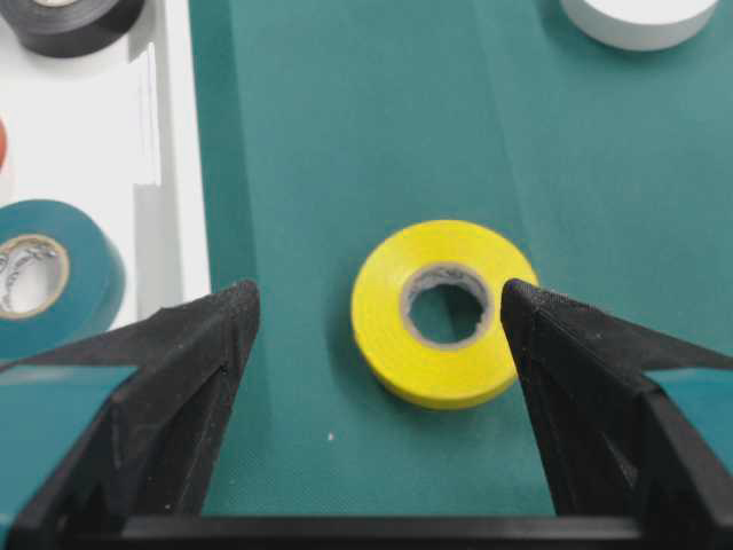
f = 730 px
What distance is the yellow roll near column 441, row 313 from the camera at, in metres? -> Somewhere near 0.301 metres.
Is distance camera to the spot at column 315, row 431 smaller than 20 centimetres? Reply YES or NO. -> NO
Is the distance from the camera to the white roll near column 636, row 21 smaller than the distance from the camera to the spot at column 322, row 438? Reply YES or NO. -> NO
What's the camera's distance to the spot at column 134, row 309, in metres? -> Its depth is about 0.312 metres.
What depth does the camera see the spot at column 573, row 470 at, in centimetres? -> About 12.6 centimetres from the camera.
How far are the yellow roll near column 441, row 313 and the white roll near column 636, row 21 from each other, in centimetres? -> roughly 16.1 centimetres
